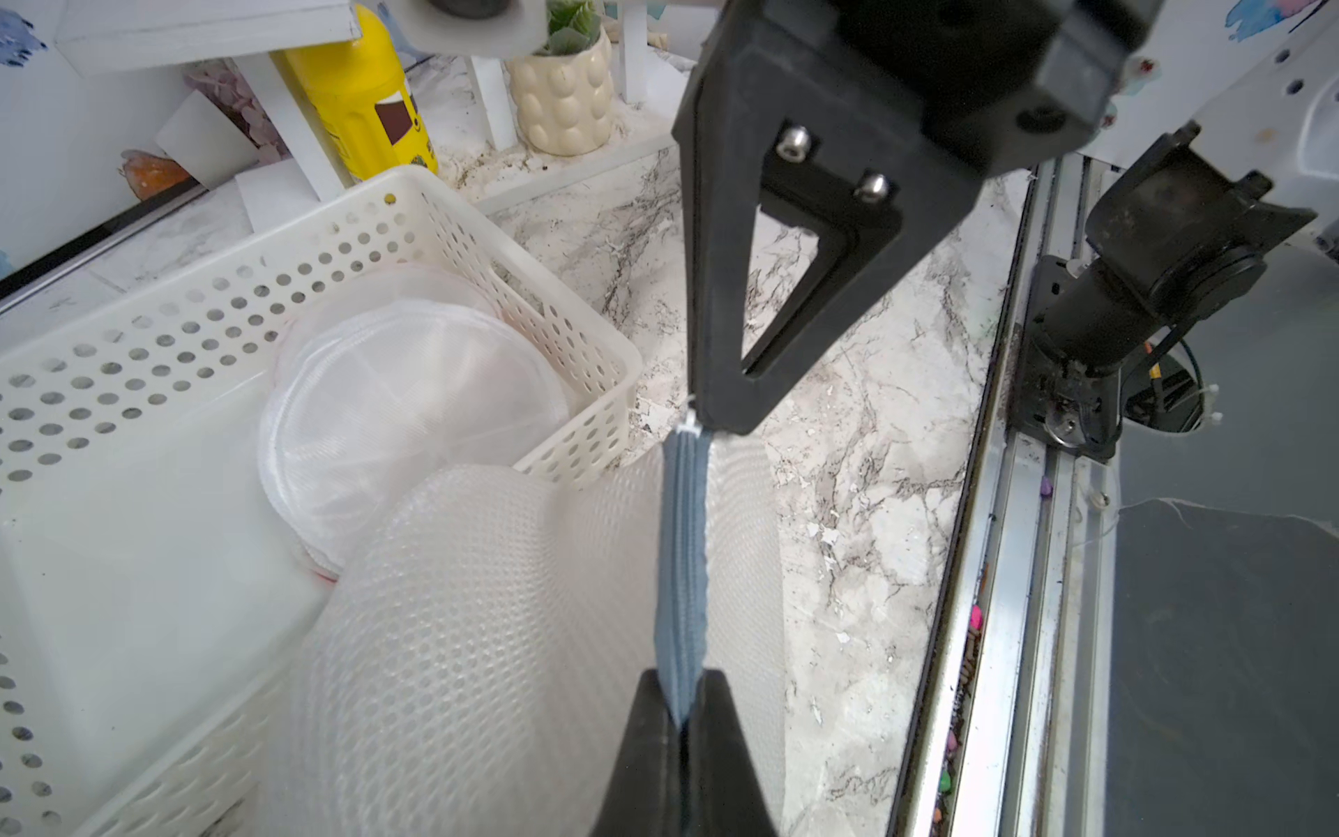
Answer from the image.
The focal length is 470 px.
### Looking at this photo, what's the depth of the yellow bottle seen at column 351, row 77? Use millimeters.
340 millimeters

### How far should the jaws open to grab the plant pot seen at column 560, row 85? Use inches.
3.6 inches

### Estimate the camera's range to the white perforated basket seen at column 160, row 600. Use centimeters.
26.4 centimeters

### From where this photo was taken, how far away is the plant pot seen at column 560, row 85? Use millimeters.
418 millimeters

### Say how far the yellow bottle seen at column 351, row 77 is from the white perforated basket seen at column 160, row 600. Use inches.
13.5 inches

